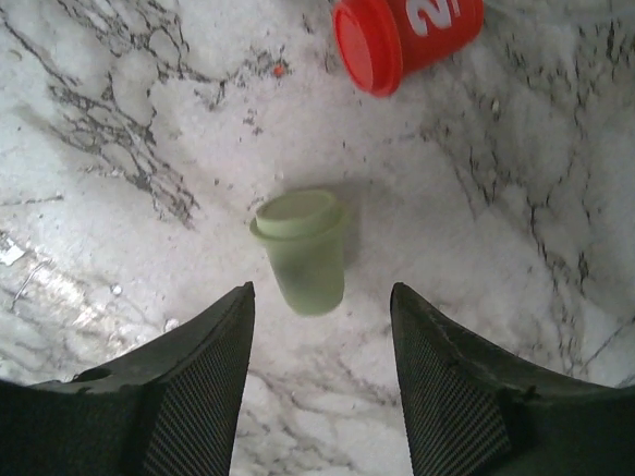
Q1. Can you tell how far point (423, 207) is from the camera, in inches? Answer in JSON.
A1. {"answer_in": 7.1}

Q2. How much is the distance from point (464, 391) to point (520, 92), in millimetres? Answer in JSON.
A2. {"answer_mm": 140}

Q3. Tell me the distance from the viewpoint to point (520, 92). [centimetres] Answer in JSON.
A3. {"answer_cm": 17.0}

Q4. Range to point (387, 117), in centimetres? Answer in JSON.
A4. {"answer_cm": 16.8}

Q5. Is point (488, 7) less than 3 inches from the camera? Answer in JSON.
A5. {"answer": false}

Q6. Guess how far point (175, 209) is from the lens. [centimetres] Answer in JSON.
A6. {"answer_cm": 17.2}

